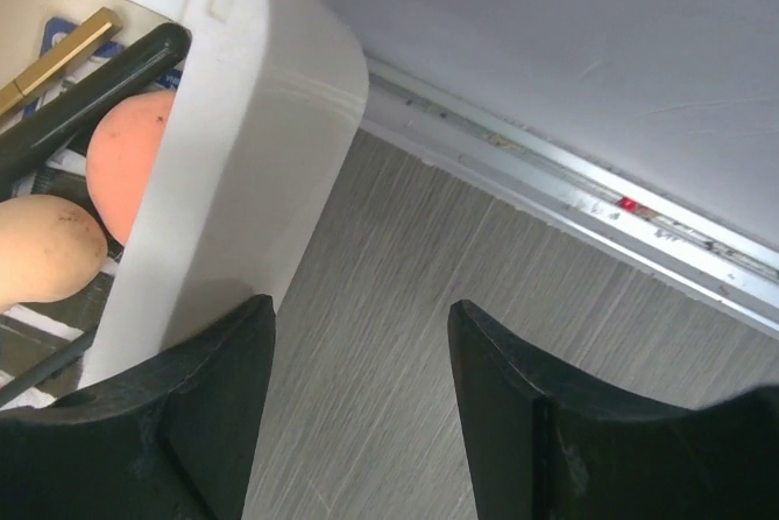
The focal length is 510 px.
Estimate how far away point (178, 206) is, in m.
0.099
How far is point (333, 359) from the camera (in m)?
0.332
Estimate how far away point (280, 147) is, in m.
0.114
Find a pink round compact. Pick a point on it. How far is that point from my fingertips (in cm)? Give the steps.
Where the fingertips would meet: pixel (357, 307), depth: about 14.9 cm
Pink round compact: pixel (125, 141), depth: about 13.5 cm
Forward = object depth - fingertip depth = 13.5 - 14.9 = -1.4 cm
Right of the fingertips: about -6.2 cm
Down from the fingertips: about -4.6 cm
Distance = sqrt(forward^2 + right^2 + down^2) = sqrt((-1.4)^2 + (-6.2)^2 + (-4.6)^2) = 7.8 cm
